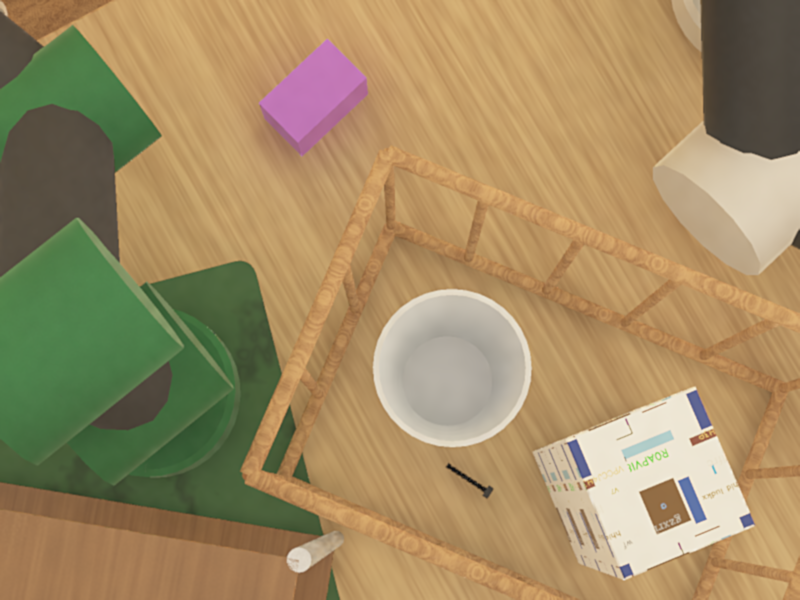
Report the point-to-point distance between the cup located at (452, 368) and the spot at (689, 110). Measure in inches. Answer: 8.6 inches
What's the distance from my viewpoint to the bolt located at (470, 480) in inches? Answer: 34.5 inches
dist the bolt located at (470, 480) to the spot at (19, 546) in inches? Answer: 14.2 inches
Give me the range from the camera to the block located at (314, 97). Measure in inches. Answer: 34.7 inches
